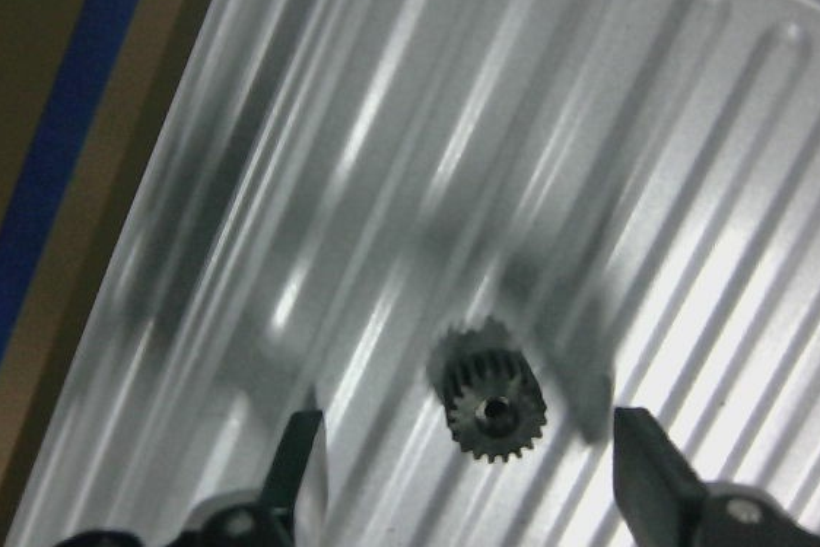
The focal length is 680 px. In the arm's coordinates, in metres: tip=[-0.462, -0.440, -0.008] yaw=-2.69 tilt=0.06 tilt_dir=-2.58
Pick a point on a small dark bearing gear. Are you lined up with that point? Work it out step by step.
Small dark bearing gear: at (490, 404)
Going straight down, the gripper lands at: (467, 441)
Error right in the image ≈ 0.005 m
Error up in the image ≈ 0.012 m
Image right, in the arm's axes = (cos(yaw), sin(yaw)) = (cos(-2.69), sin(-2.69)) = (-0.900, -0.436)
Image up, in the arm's axes = (-sin(yaw), cos(yaw)) = (0.436, -0.900)
Move = error right × image right + error up × image up = 0.005 × (-0.900, -0.436) + 0.012 × (0.436, -0.900) = (0.001, -0.013) m
Target = tip + move = (-0.462, -0.440) + (0.001, -0.013) = (-0.461, -0.453) m
Distance to move = √(0.001² + (-0.013)²) = 0.013 m
Lined up (within 0.02 m)? 0.013 < 0.02, so yes
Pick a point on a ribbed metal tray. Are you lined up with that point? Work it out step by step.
Ribbed metal tray: at (561, 110)
Going straight down, the gripper lands at: (467, 441)
Error right in the image ≈ 0.022 m
Error up in the image ≈ 0.077 m
Image right, in the arm's axes = (cos(yaw), sin(yaw)) = (cos(-2.69), sin(-2.69)) = (-0.900, -0.436)
Image up, in the arm's axes = (-sin(yaw), cos(yaw)) = (0.436, -0.900)
Move = error right × image right + error up × image up = 0.022 × (-0.900, -0.436) + 0.077 × (0.436, -0.900) = (0.014, -0.079) m
Target = tip + move = (-0.462, -0.440) + (0.014, -0.079) = (-0.448, -0.519) m
Distance to move = √(0.014² + (-0.079)²) = 0.080 m
Lined up (within 0.02 m)? 0.080 ≥ 0.02, so no
